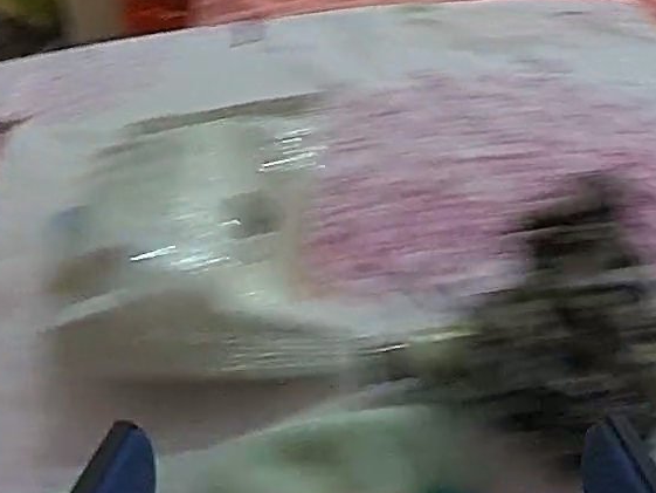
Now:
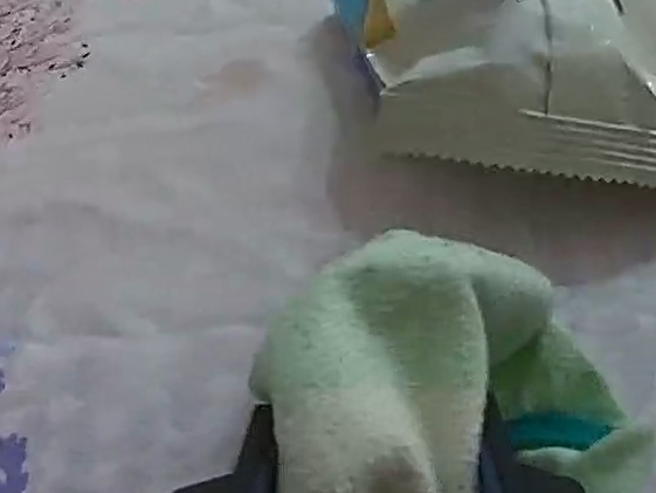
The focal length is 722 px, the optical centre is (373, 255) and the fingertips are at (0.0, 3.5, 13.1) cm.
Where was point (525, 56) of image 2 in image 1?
[159, 289]
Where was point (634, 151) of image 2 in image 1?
[220, 357]
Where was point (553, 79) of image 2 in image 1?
[173, 305]
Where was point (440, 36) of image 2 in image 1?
[105, 279]
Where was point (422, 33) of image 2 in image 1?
[83, 283]
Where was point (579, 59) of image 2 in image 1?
[193, 285]
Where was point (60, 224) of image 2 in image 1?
out of view
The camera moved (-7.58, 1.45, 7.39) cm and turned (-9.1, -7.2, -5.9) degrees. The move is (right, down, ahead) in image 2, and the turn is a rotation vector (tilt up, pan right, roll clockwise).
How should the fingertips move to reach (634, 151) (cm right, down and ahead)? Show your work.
Match in image 1: (220, 357)
Lens distortion: large, but it has little effect on this depth
Corrected for the turn = (220, 357) rotated by (9.1, 7.2, 5.9) degrees = (310, 230)
Parallax in x = 310 - 634 = -324 px
Pixels from centre = 310 - 373 = -63 px
Depth = (focal length * move right - pixels from centre * move ahead) / parallax = (722 * (-7.58) - (-63) * 7.39) / (-324) = (-5472.76 - (-465.57)) / (-324) = -5007.19 / (-324) = 15.5 cm
Right of the camera ≈ 5.9 cm
Down from the camera ≈ -2.3 cm
Offset = (right, down, depth) - fingertips = (5.9, -2.3, 15.5) - (0.0, 3.5, 13.1) = (5.9, -5.8, 2.4) cm
Between the fingers? no
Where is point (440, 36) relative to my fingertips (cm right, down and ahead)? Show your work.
Match in image 1: (105, 279)
Lens distortion: too large to triangulate
Depth ≈ 15.4 cm
Right of the camera = (x - centre x) * depth / focal length = (440 - 373) * 15.4 / 722 = 1.4 cm
Down from the camera = (y - centre y) * depth / focal length = (36 - 255) * 15.4 / 722 = -4.7 cm
Offset = (right, down, depth) - fingertips = (1.4, -4.7, 15.4) - (0.0, 3.5, 13.1) = (1.4, -8.2, 2.3) cm
Between the fingers? no
